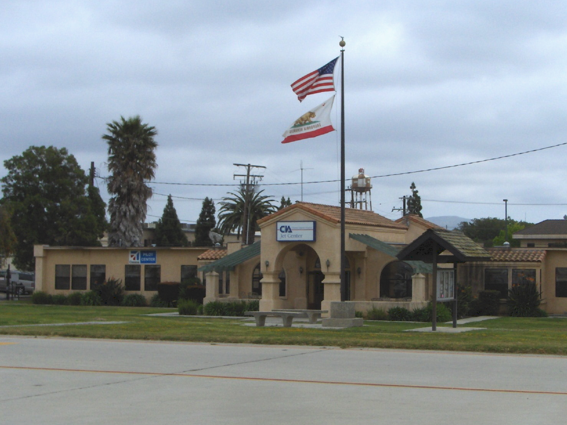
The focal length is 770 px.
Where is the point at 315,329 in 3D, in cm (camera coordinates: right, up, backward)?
(100, -363, -2386)

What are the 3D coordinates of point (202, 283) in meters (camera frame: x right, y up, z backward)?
(-4.34, -3.80, -41.25)

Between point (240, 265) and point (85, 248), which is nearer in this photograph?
point (240, 265)

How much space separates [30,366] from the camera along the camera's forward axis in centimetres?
1374

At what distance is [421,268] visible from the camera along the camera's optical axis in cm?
3126

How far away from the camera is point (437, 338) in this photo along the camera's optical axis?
65.2ft

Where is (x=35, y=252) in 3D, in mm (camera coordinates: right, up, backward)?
(-14300, -2305, -44608)

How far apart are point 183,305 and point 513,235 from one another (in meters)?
47.6

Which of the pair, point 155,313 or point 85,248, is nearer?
point 155,313

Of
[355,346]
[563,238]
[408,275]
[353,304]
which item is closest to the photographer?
[355,346]

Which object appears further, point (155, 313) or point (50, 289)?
point (50, 289)

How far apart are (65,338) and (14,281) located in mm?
37652

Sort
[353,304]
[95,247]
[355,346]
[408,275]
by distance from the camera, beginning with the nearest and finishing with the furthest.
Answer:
[355,346] < [353,304] < [408,275] < [95,247]

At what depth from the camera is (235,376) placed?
12501 mm

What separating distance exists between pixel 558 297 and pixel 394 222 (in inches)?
327

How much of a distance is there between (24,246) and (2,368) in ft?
143

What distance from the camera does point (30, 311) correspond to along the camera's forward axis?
3463 centimetres

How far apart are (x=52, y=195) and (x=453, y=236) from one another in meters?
36.7

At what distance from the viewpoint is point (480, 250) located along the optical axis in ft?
90.7

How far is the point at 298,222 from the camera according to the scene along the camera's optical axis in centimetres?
3179

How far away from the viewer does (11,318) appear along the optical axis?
2882 centimetres

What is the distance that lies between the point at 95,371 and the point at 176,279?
29.7 metres

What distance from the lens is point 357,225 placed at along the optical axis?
32.5 metres
